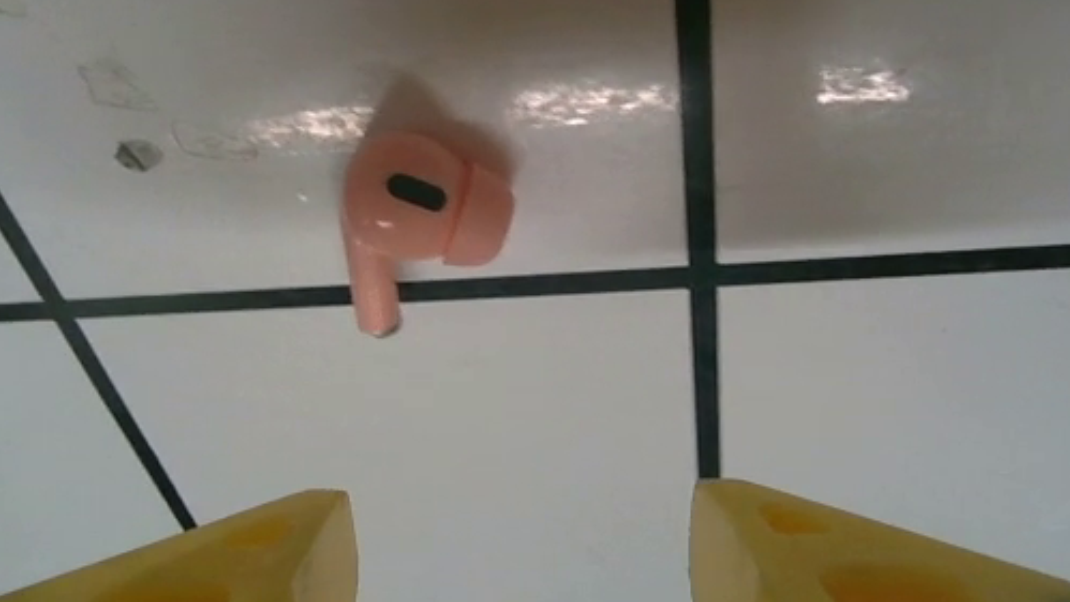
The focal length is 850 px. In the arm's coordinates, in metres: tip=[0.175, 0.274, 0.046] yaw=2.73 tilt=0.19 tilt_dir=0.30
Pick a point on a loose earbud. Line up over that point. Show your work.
Loose earbud: at (417, 206)
Spot straight below the gripper: (552, 317)
Error right in the picture ≈ -0.015 m
Error up in the picture ≈ 0.025 m
Picture right, in the arm's axes = (cos(yaw), sin(yaw)) = (cos(2.73), sin(2.73)) = (-0.916, 0.400)
Picture up, in the arm's axes = (-sin(yaw), cos(yaw)) = (-0.400, -0.916)
Move = error right × picture right + error up × picture up = -0.015 × (-0.916, 0.400) + 0.025 × (-0.400, -0.916) = (0.004, -0.029) m
Target = tip + move = (0.175, 0.274) + (0.004, -0.029) = (0.179, 0.245) m
Distance to move = √(0.004² + (-0.029)²) = 0.029 m
Lined up to begin with (within 0.02 m)? 0.029 ≥ 0.02, so no
